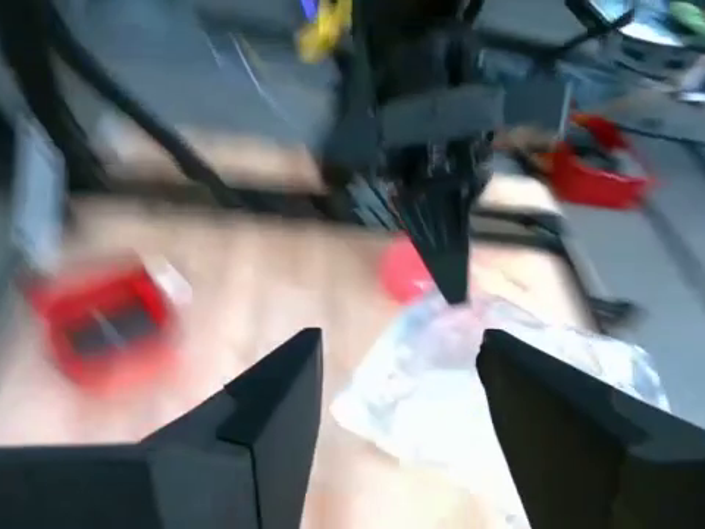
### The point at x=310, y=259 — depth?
0.66 meters.

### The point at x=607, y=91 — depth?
3.17 meters.

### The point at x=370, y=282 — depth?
0.65 meters.

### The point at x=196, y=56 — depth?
2.65 meters.

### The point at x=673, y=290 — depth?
2.13 meters.

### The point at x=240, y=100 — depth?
2.42 meters.

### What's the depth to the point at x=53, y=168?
0.59 meters.

